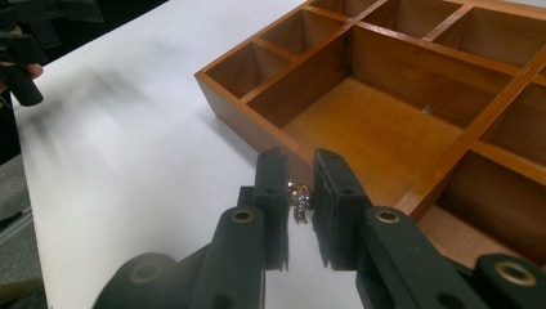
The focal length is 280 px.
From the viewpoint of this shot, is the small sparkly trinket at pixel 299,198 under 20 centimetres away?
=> yes
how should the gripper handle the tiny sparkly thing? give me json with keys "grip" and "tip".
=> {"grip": "gentle but steady pinch", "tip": "keep it held until it's over a compartment, then lower it and let go slowly so it doesn't bounce away"}
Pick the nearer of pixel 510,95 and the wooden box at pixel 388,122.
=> pixel 510,95
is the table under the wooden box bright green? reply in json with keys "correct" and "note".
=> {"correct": false, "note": "the table isn't green, it's white"}
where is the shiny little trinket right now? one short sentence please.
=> it's between the two dark gripper fingers, next to the wooden box.
